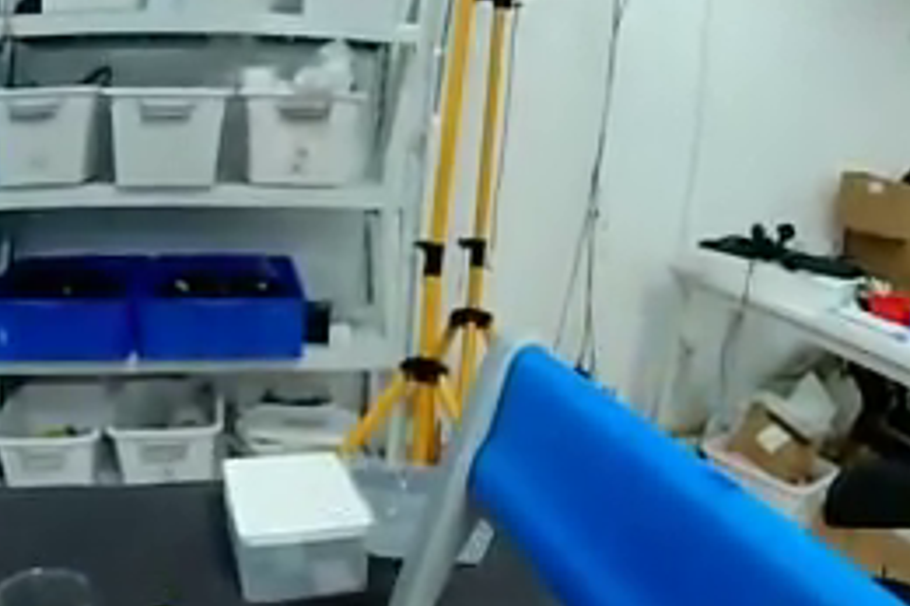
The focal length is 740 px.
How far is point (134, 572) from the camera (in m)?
0.557
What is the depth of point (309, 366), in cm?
184.9
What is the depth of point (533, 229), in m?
2.540
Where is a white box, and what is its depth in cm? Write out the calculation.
Pixel: (299, 513)
Opposite edges: (231, 533), (371, 521)
Apparent size = √((371 − 231)² + (533 − 521)²) = 141 px
Real size ≈ 10.6 cm
Distance = focal length × real size / apparent size = 740 × 10.6 / 141 = 55.6 cm
